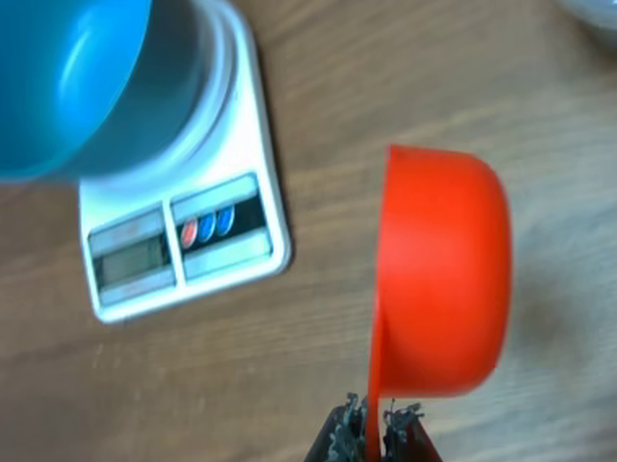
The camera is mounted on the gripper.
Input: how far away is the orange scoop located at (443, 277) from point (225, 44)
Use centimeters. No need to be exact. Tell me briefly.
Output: Looks like 29 cm.
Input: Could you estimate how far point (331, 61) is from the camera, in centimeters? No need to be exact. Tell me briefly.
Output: Around 34 cm.
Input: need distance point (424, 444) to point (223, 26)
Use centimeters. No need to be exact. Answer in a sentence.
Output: I'd say 32 cm.
